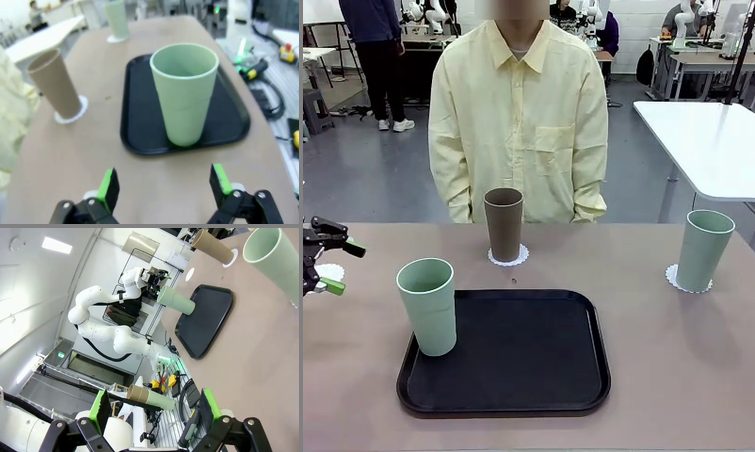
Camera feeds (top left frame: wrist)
- Camera distance of pixel 148,35?
- approx. 64.4 cm
- What's the straight distance from the tray cup at 184,93 over to pixel 70,146?
- approx. 27.1 cm
- Okay, the tray cup at 184,93 versus pixel 160,61: which one's closer to the camera?
- the tray cup at 184,93
- Which lies at the greater depth: pixel 203,76 or pixel 70,146?
- pixel 70,146
- Which has the lower depth value, pixel 53,204 or pixel 135,94?
- pixel 53,204
- Checking: how far is pixel 214,127 from my camera right now?
- approx. 31.8 cm
